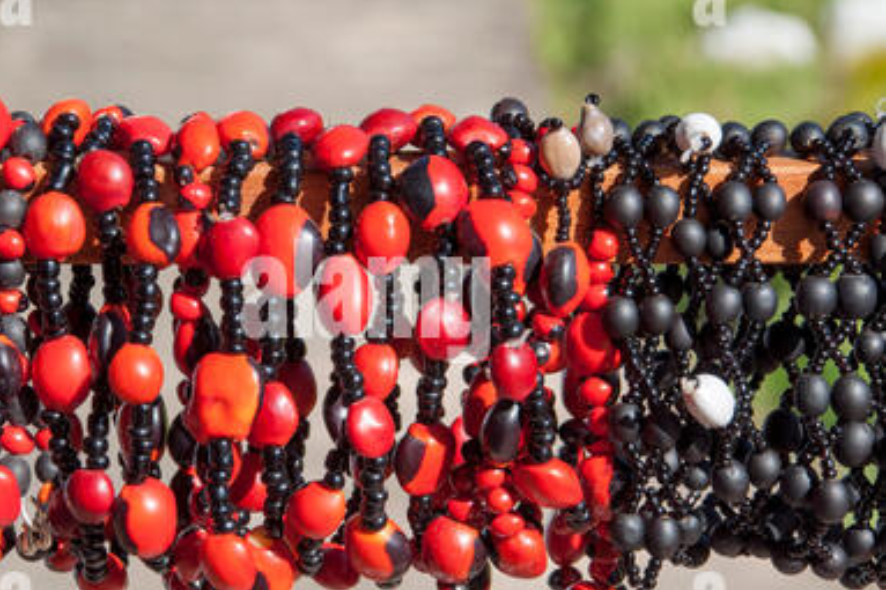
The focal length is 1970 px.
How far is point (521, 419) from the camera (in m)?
0.279
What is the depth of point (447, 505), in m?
0.289
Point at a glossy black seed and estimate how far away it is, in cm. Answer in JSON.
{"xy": [503, 431], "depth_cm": 27.5}
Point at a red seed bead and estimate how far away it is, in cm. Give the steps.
Position in the image: (288, 251)
Opposite edges: (285, 297), (288, 204)
Size in the image = sqrt((288 - 285)^2 + (297 - 204)^2) = 93 px
Physical size: about 1.2 cm
Depth = focal length * physical size / size in the image = 1970 * 1.2 / 93 = 25.4 cm
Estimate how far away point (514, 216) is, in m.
0.266
